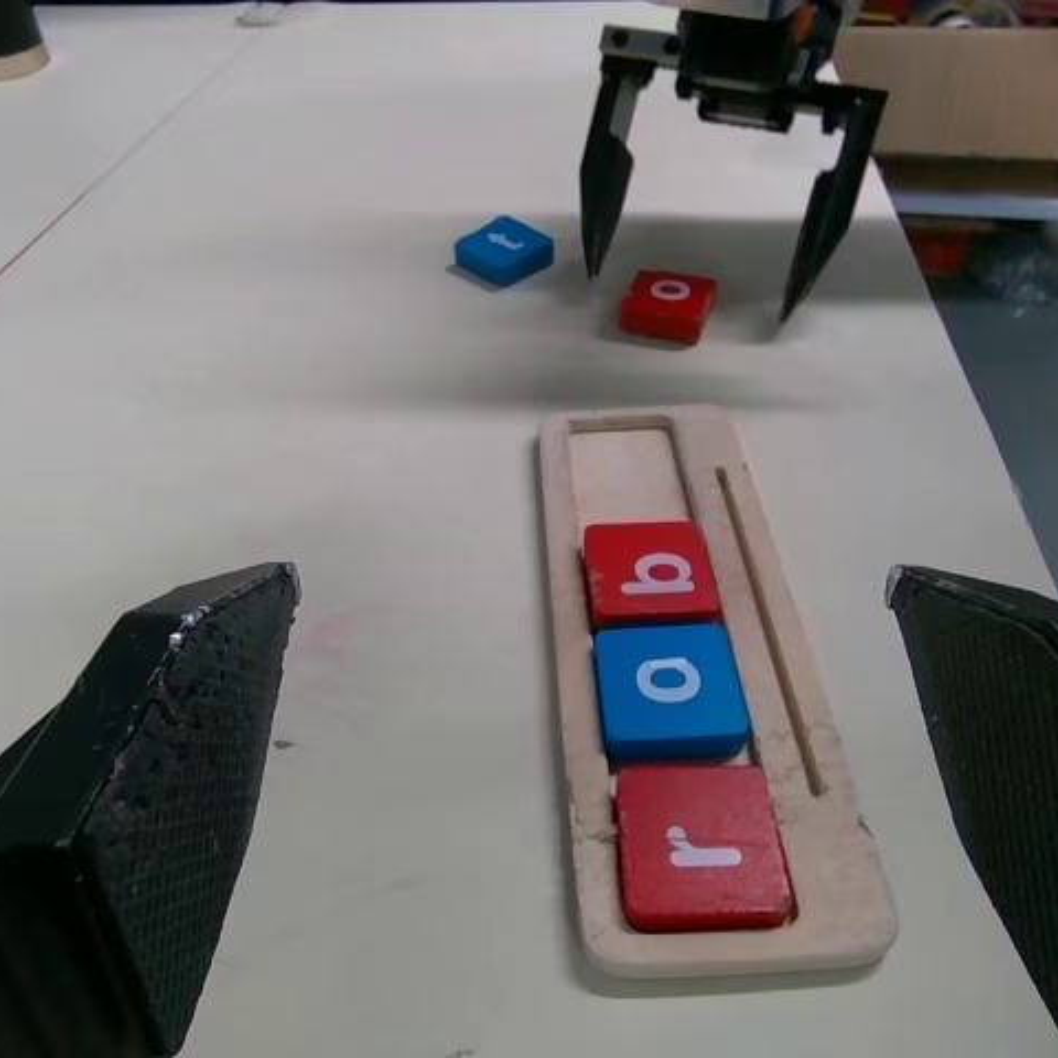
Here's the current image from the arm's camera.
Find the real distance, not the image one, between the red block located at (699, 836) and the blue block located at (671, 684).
About 3.6 centimetres, straight-line.
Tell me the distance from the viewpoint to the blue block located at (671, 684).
That's 19.5 centimetres.
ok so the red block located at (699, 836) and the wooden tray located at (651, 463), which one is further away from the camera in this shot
The wooden tray, by depth.
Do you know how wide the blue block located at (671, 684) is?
Somewhere near 3.2 centimetres.
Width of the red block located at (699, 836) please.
About 3.2 centimetres.
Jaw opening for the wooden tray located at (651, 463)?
About 6.1 centimetres.
